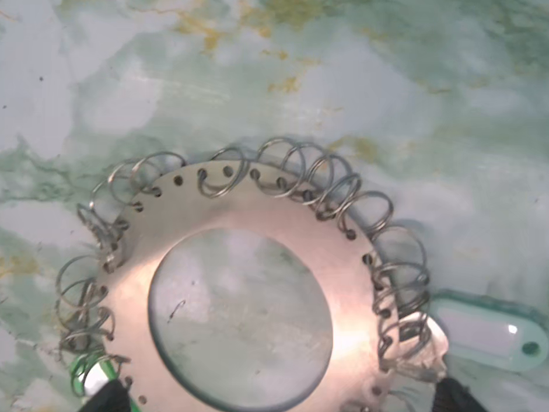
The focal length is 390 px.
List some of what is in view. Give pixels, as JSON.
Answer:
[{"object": "keyring", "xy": [233, 206]}]

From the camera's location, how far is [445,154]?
146 millimetres

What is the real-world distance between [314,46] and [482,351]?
0.431 ft

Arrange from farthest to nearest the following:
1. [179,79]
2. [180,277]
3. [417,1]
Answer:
[180,277] → [179,79] → [417,1]

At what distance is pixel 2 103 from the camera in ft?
0.595

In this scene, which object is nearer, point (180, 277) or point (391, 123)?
point (391, 123)

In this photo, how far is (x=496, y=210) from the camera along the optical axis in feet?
0.484

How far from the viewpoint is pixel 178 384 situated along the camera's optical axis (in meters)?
0.197

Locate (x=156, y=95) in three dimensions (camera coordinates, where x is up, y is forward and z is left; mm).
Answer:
(44, 164, 49)

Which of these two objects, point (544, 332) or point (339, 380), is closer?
point (544, 332)

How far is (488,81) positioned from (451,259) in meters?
0.064

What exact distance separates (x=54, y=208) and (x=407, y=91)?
0.546 feet

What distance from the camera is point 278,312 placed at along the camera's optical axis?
0.584 ft

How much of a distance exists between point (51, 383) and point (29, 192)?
9.8 cm

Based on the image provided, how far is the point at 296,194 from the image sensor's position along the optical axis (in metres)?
0.162

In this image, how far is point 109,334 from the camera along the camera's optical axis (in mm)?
198

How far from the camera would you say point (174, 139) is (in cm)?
16.8

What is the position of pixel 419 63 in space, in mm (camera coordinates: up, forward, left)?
(49, 140, -53)
